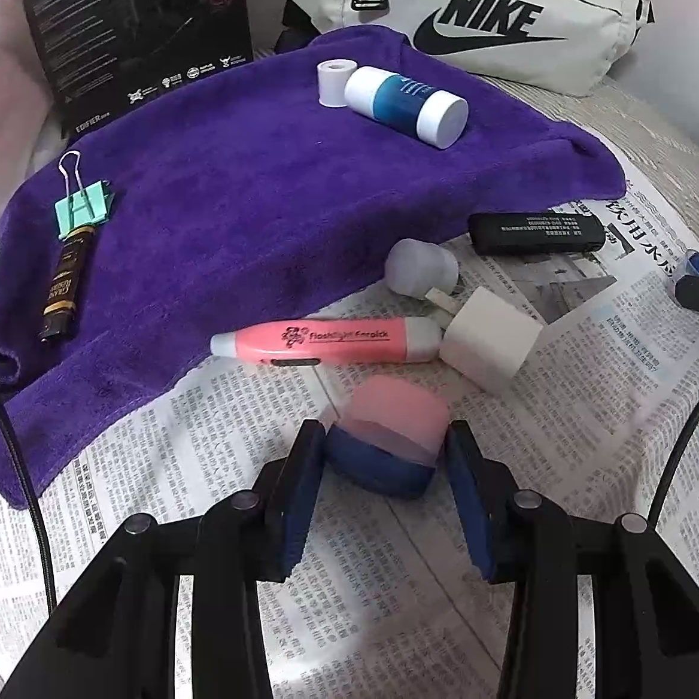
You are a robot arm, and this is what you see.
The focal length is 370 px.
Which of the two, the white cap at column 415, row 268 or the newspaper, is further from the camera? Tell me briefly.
That would be the white cap.
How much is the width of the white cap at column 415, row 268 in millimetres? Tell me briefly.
Approximately 29 millimeters.
